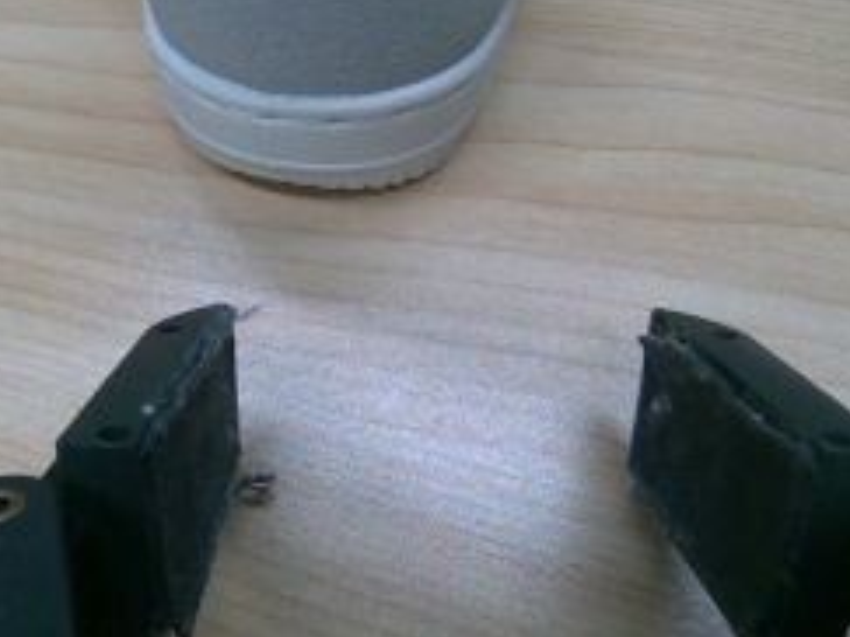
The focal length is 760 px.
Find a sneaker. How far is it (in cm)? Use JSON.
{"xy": [330, 22], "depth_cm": 10.0}
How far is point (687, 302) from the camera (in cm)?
12.1
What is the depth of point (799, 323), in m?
0.12
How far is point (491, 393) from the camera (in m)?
0.11
